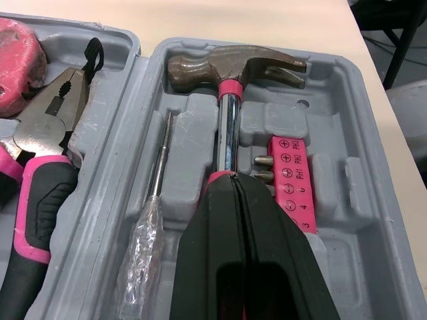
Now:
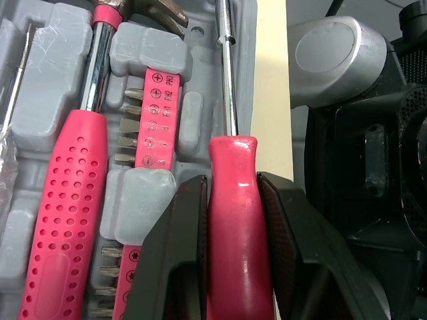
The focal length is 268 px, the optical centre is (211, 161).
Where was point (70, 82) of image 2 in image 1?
[208, 153]
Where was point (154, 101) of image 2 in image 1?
[285, 164]
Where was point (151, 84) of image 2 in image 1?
[279, 150]
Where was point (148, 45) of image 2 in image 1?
[271, 116]
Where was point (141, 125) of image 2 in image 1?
[277, 189]
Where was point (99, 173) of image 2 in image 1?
hidden
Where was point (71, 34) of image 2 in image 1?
[204, 115]
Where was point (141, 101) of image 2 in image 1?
[270, 166]
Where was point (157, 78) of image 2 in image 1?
[284, 144]
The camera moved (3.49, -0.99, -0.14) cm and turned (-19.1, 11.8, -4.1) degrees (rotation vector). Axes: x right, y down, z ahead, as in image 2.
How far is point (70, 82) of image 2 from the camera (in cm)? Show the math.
Match in image 1: (208, 153)
Lens distortion: small
Corrected for the turn = (208, 153) rotated by (19.1, -11.8, 4.1) degrees = (153, 55)
Parallax in x = 153 - 70 = 83 px
Pixels from centre = 153 - 211 = -58 px
Depth = (focal length * move right - pixels from centre * move ahead) / parallax = (268 * 3.49 - (-58) * (-0.14)) / 83 = (935.32 - 8.12) / 83 = 927.2 / 83 = 11.2 cm
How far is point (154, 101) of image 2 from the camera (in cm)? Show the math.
Match in image 1: (285, 164)
Lens distortion: small
Corrected for the turn = (285, 164) rotated by (19.1, -11.8, 4.1) degrees = (233, 76)
Parallax in x = 233 - 154 = 79 px
Pixels from centre = 233 - 211 = 22 px
Depth = (focal length * move right - pixels from centre * move ahead) / parallax = (268 * 3.49 - 22 * (-0.14)) / 79 = (935.32 - (-3.08)) / 79 = 938.4 / 79 = 11.9 cm
